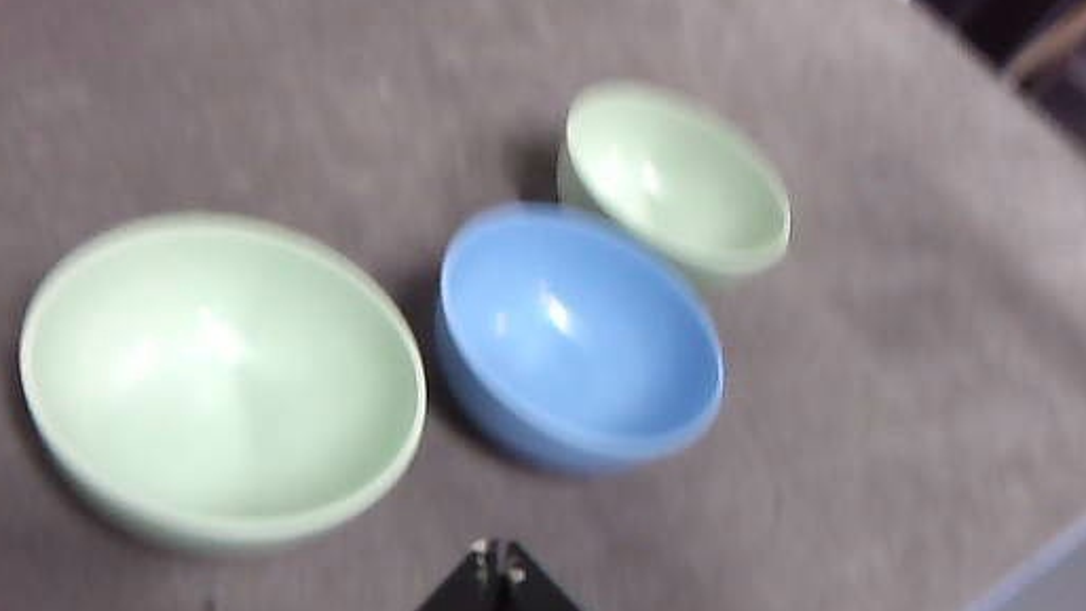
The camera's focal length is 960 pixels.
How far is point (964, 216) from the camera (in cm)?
73.5
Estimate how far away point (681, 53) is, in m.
0.722
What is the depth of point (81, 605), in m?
0.321
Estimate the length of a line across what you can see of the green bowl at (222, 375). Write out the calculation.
Real span: about 13.7 cm
Edges: (22, 381), (425, 381)
Span in pixels = 425 - 22 = 403 px
